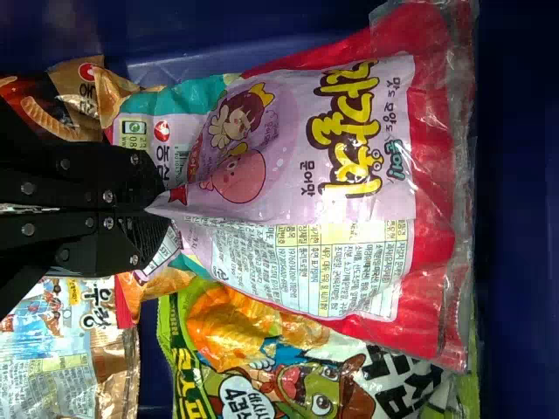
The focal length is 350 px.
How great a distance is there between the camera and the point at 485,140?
0.718ft

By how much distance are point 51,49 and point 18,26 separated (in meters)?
0.033

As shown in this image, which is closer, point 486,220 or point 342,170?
point 342,170

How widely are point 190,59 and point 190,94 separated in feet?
0.350

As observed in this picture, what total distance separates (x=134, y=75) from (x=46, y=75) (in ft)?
0.206

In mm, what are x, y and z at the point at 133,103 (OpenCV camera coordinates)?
(-84, -58, 191)

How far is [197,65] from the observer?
28.2cm

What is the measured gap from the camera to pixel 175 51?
27.5 centimetres

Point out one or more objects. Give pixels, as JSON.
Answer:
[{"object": "snack bag", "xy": [298, 175]}]

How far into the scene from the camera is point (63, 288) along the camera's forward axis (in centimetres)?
25.8

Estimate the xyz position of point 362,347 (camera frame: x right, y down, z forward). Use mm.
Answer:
(51, 92, 223)

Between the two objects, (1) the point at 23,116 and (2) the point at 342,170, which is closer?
(2) the point at 342,170

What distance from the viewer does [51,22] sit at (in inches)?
8.47

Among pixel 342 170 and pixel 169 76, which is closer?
pixel 342 170

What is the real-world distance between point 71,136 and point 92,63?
6.3 centimetres

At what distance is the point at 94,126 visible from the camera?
0.261 meters

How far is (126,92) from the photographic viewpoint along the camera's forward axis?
7.79 inches

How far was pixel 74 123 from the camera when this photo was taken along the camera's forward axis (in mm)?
255
